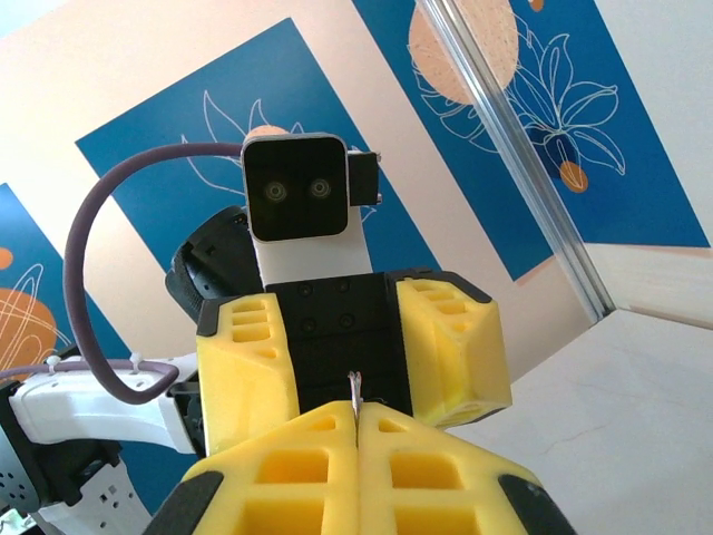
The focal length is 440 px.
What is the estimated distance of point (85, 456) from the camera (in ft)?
1.325

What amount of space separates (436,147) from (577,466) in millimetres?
549

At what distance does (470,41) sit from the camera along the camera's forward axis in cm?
76.3

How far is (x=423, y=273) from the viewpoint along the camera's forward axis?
0.176 meters

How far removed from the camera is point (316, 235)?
0.186 m

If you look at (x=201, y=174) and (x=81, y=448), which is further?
(x=201, y=174)

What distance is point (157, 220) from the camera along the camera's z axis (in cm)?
73.4

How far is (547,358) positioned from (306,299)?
79.7 cm

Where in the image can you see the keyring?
(354,390)

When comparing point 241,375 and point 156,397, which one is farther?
point 156,397

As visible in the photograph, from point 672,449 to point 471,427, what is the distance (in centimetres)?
29.6

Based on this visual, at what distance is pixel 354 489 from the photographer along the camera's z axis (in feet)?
0.197

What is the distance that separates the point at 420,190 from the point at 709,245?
43.0 centimetres

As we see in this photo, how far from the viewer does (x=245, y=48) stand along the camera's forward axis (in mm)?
737

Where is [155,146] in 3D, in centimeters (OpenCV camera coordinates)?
(-33.2, -20.2, 72.6)

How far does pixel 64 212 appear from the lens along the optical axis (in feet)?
2.334

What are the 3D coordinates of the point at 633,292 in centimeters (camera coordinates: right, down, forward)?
(49.2, 4.4, 76.6)

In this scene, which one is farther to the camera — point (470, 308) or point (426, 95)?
point (426, 95)
